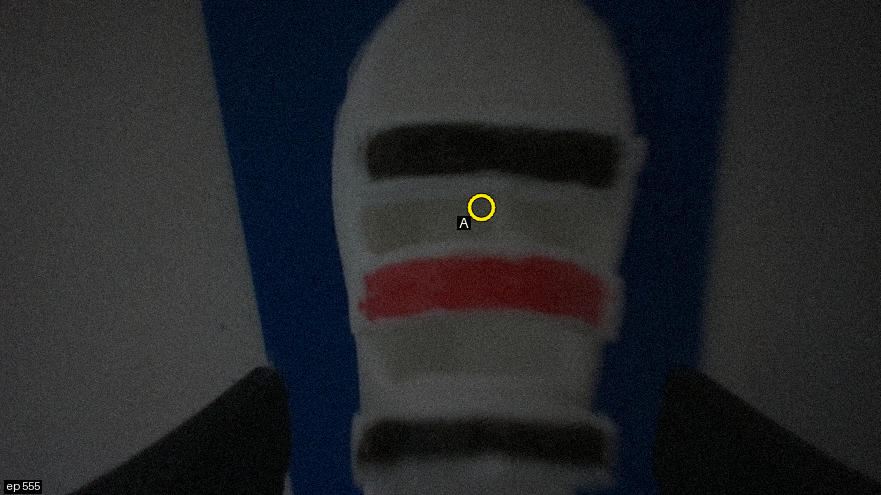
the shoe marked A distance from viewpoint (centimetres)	11
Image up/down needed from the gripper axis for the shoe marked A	up
